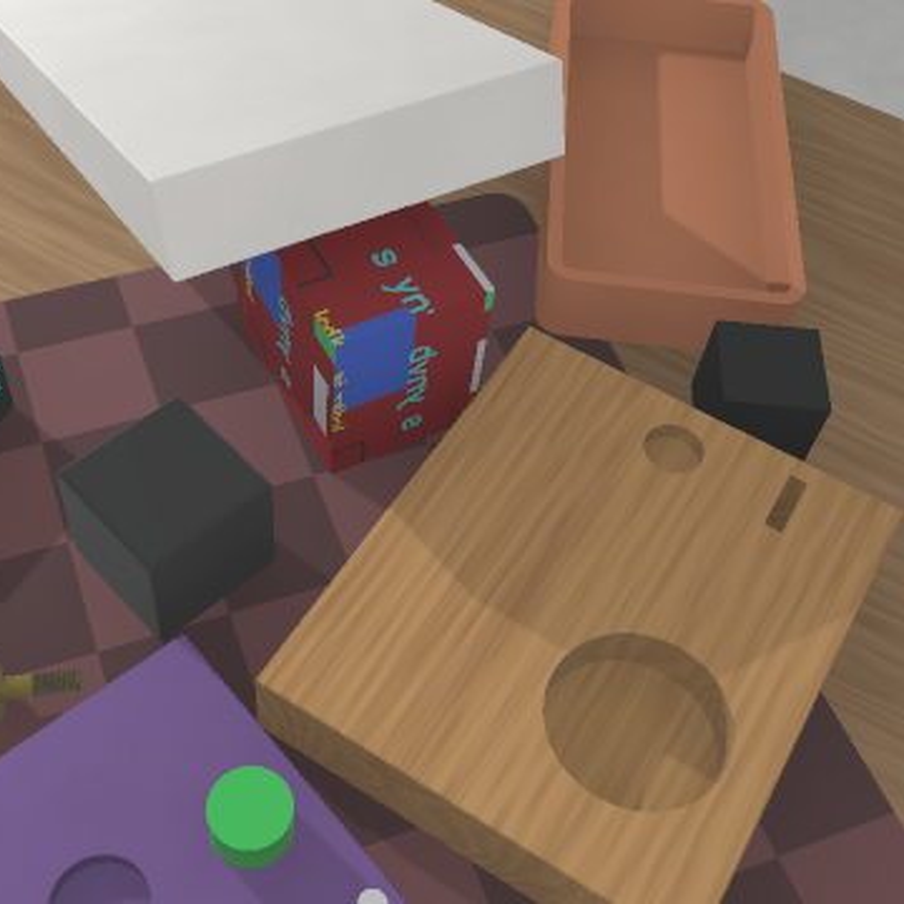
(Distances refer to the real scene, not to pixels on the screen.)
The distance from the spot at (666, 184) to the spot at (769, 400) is 11.6 cm.
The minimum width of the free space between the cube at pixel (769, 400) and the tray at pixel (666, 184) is 1.2 cm.
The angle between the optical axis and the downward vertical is 36°.
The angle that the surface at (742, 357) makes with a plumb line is 90°.
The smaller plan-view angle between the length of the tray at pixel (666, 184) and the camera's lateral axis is 86°.
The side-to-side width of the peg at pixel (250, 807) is 2.0 cm.
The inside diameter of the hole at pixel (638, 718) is 4.6 cm.
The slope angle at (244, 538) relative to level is 90°.
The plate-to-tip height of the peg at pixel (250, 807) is 1.3 cm.
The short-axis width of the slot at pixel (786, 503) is 0.5 cm.
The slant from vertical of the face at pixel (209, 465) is 90°.
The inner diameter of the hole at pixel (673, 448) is 1.7 cm.
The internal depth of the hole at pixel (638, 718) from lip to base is 1.5 cm.
